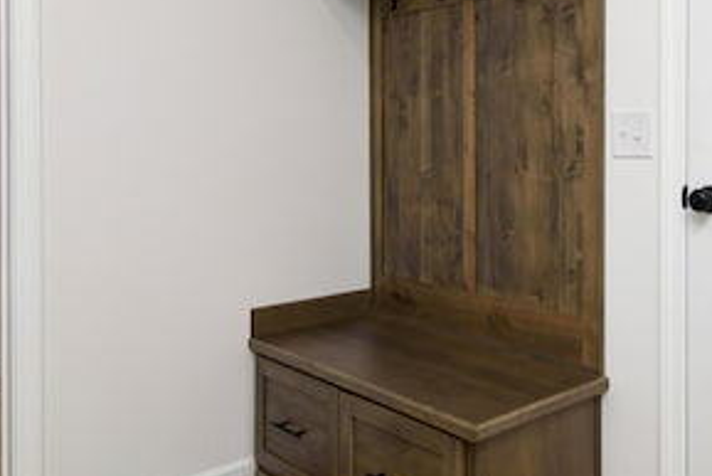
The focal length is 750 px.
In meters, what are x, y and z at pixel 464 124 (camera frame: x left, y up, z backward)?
(-0.34, 0.36, -2.30)

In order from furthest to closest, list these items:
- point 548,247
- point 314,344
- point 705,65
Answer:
point 314,344 → point 548,247 → point 705,65

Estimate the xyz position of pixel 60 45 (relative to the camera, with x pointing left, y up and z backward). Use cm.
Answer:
(77, 52, -214)

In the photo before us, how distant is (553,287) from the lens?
81.5 inches

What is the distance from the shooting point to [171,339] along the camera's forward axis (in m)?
2.42

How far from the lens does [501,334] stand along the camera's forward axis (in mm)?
2241

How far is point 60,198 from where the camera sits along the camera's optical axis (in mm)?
2188

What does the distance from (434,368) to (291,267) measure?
722mm

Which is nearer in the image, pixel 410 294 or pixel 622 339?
pixel 622 339

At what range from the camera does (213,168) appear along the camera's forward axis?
2.43 m

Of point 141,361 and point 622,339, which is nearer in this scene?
point 622,339

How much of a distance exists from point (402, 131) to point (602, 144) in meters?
0.86

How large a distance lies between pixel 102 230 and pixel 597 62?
1.44 metres

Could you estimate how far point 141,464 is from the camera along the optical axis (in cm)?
240

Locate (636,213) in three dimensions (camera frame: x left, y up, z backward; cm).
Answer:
(-71, 6, -182)

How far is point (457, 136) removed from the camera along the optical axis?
2344mm

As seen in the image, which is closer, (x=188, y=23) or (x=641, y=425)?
(x=641, y=425)

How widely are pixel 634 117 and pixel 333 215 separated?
1213mm

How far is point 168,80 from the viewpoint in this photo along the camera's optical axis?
2318 mm

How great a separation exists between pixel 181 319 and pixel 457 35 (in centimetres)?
120

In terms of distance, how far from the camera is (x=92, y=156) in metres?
2.22

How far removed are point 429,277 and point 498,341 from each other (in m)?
0.37

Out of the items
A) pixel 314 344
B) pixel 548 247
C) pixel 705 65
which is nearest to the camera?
pixel 705 65
